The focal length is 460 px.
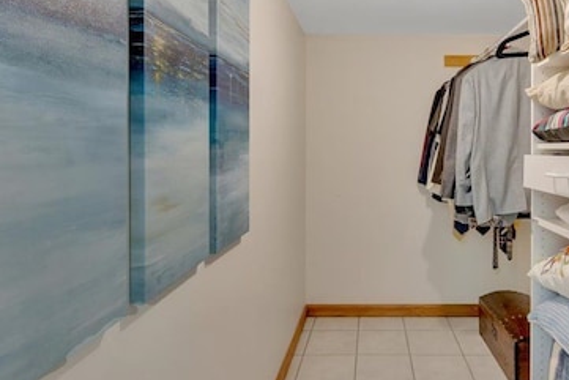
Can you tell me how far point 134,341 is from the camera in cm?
106

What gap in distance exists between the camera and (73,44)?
75 centimetres

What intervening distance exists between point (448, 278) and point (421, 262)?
24 centimetres

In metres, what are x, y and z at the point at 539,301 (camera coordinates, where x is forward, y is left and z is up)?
(1.75, -1.02, -0.45)

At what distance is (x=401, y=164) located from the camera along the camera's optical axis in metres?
3.58

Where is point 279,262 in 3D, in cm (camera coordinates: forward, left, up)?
(264, 1, -39)

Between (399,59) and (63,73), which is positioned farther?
(399,59)

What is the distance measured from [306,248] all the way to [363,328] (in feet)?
2.45

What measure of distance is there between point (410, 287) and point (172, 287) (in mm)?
2800

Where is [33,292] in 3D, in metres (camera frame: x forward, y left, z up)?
(0.70, 0.32, -0.13)

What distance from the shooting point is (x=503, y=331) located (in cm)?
262

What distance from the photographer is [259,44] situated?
6.72ft

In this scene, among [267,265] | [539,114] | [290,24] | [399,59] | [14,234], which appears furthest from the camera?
[399,59]

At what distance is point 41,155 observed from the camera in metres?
0.69

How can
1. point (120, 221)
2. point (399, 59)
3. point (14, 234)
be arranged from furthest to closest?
point (399, 59) > point (120, 221) > point (14, 234)

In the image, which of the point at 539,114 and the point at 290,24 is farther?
the point at 290,24

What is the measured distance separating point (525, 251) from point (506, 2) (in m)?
1.92

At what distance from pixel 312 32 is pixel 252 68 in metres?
1.77

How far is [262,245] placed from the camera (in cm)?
219

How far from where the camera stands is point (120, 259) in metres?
0.92

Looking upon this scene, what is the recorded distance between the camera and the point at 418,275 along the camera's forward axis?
3.61 m

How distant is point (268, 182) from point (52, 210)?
1601 millimetres
